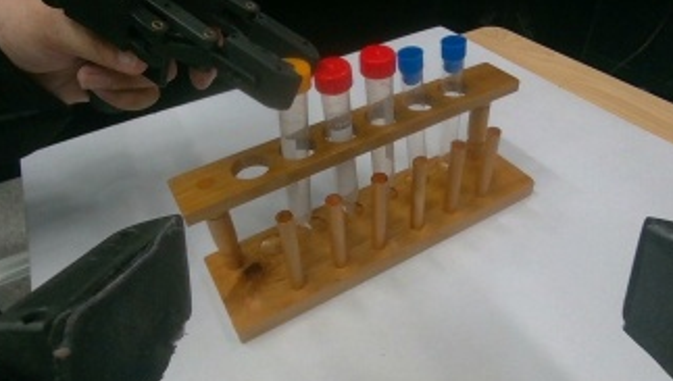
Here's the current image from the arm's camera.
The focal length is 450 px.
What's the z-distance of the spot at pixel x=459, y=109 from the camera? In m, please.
That's 0.298 m.
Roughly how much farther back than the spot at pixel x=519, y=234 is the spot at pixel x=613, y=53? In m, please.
1.025 m, approximately.
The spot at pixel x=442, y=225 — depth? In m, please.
Around 0.310 m.
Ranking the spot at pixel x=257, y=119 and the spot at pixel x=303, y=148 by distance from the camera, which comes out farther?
That's the spot at pixel x=257, y=119.
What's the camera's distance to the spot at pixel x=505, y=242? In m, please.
Roughly 0.313 m.
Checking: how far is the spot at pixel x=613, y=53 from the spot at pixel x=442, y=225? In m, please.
approx 1.361 m
